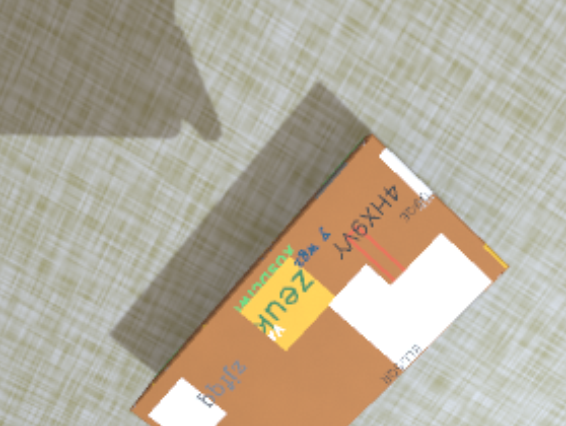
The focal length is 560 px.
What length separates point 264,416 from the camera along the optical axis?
0.216m

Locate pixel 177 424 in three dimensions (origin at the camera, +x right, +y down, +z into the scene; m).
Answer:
(-0.043, 0.087, 0.219)

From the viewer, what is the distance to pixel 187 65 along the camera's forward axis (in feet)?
0.811

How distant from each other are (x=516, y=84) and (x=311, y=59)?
84 mm

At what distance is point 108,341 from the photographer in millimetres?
260

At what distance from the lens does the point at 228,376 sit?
21.6 cm

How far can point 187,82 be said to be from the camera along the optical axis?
0.248 m

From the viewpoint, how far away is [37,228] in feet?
0.844

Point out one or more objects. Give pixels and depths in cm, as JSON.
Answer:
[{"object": "box", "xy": [319, 325], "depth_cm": 21.2}]

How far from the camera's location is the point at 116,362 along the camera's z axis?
0.855 ft

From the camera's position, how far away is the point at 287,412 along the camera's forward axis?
215 mm

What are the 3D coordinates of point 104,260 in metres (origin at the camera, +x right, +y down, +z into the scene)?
(-0.080, 0.023, 0.257)
